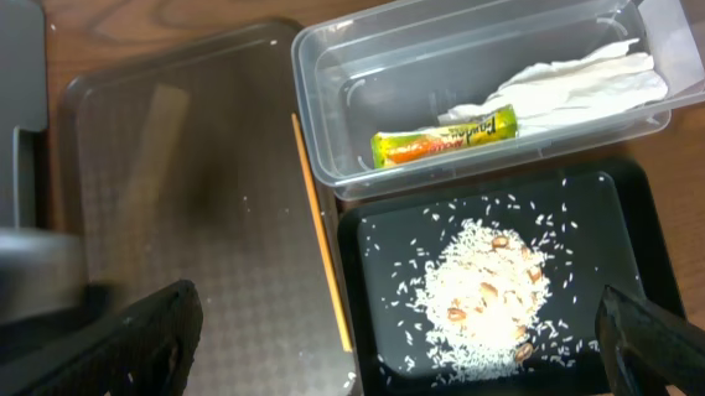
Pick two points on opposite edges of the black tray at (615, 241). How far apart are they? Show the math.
Physical size ≈ 28.2 cm
Opposite edges: (352, 321), (669, 264)
Size in pixels = √((669 − 352)² + (321 − 264)²) = 322 px
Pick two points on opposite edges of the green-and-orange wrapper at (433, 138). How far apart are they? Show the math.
Physical size ≈ 13.2 cm
Opposite edges: (373, 152), (516, 121)
Size in pixels = √((516 − 373)² + (152 − 121)²) = 146 px
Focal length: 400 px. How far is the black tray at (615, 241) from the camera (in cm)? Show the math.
Depth = focal length × physical size / size in pixels = 400 × 28.2 / 322 = 35.0 cm
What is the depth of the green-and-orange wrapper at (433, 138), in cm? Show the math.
Depth = focal length × physical size / size in pixels = 400 × 13.2 / 146 = 36.2 cm
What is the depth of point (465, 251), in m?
0.377
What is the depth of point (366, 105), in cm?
41.1
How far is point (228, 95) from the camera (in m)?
0.433
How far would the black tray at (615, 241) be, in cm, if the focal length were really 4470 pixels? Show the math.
Depth = focal length × physical size / size in pixels = 4470 × 28.2 / 322 = 391.5 cm
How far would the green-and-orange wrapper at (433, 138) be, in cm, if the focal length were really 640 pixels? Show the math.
Depth = focal length × physical size / size in pixels = 640 × 13.2 / 146 = 57.9 cm
